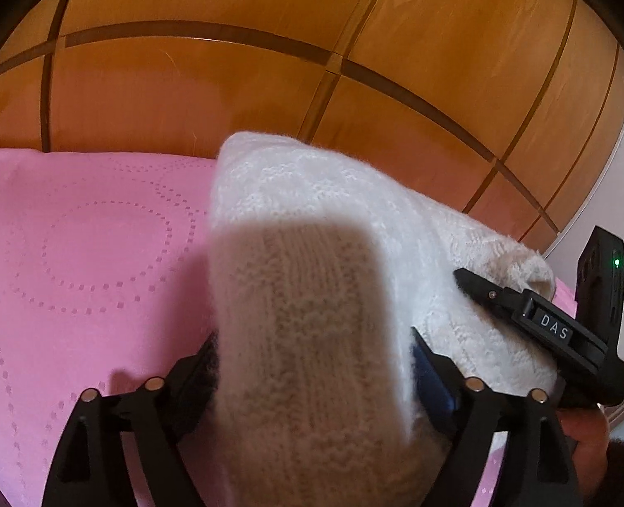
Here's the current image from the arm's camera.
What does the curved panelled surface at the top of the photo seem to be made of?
It seems to be made of varnished wood.
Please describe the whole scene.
A white knitted item is held up in front of the camera, between black gripper parts, above a pink surface. Behind it is a curved, orange-brown panel divided by dark strips. On the right, another black device and part of a hand can be seen.
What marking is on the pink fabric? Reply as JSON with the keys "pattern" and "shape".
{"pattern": "small dots or dashes", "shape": "curved lines and loops"}
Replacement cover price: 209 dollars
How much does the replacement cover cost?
209 dollars
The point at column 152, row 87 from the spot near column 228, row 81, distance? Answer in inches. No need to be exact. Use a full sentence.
In the real scene, the point at column 152, row 87 and the spot near column 228, row 81 are separated by 3 inches, point to point.
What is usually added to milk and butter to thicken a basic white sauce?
Flour
